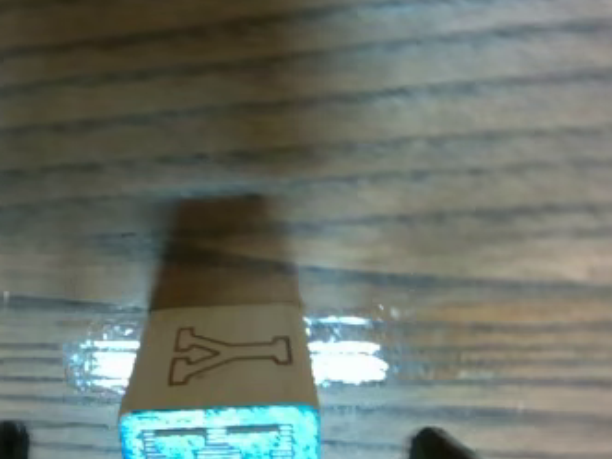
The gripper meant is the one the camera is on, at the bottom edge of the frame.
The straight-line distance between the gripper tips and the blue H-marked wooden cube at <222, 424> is 11 mm.
